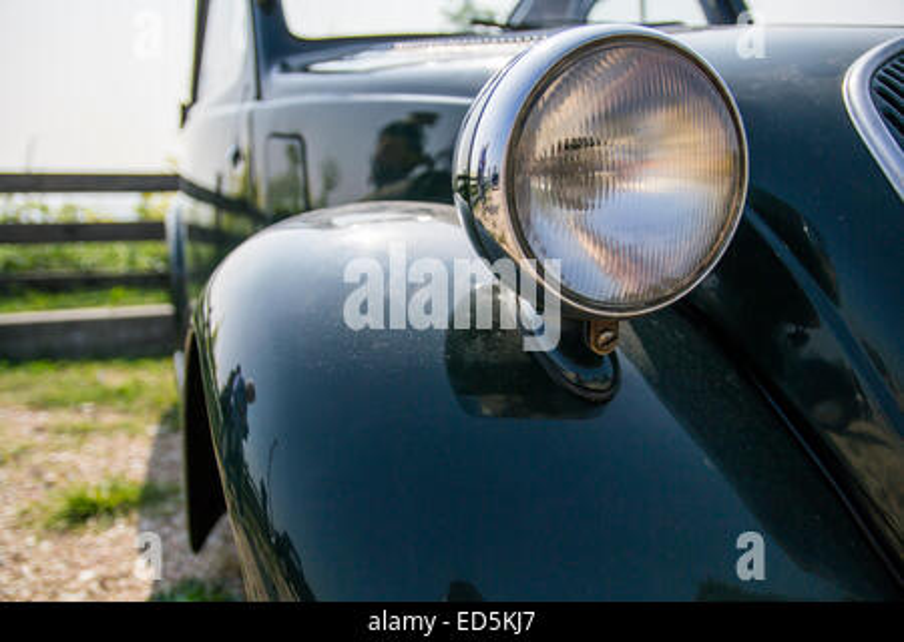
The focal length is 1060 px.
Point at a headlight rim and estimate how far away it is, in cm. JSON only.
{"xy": [509, 131], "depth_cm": 69.1}
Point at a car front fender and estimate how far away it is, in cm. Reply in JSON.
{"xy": [495, 444], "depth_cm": 72.1}
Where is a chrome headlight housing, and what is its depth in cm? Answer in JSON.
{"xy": [605, 169], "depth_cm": 71.3}
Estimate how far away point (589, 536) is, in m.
0.693
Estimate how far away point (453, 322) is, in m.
0.819
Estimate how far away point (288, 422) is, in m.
0.736
